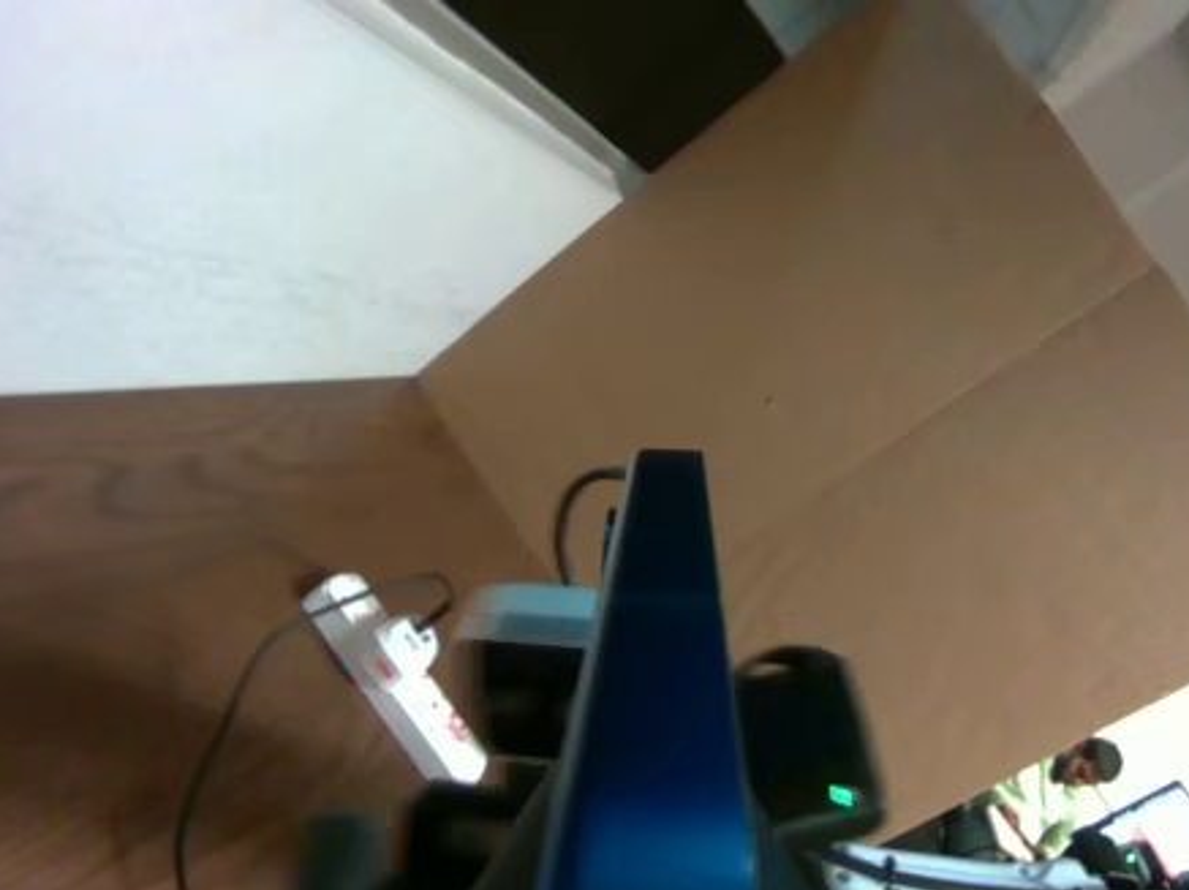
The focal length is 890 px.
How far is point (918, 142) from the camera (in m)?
0.930
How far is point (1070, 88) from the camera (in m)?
2.849
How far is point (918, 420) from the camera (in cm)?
98.4
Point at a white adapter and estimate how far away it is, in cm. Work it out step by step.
Pixel: (384, 651)
Endpoints: (371, 703), (437, 654)
Apparent size = sqrt((437 - 371)**2 + (703 - 654)**2) = 82 px
Actual size ~ 6.4 cm
Depth = focal length * actual size / apparent size = 890 * 6.4 / 82 = 69.5 cm
